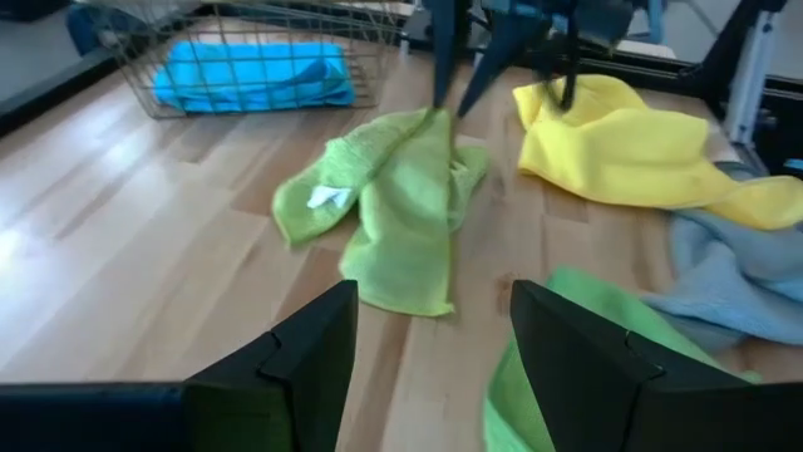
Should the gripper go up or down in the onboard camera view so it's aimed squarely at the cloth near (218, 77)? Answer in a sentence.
Aiming the end effector at the cloth near (218, 77) requires, in the camera image, a move up.
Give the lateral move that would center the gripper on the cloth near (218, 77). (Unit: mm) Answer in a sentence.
The side-to-side move that centers the gripper on the cloth near (218, 77) is 208 mm to the left.
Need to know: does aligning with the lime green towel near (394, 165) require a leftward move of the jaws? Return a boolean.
True
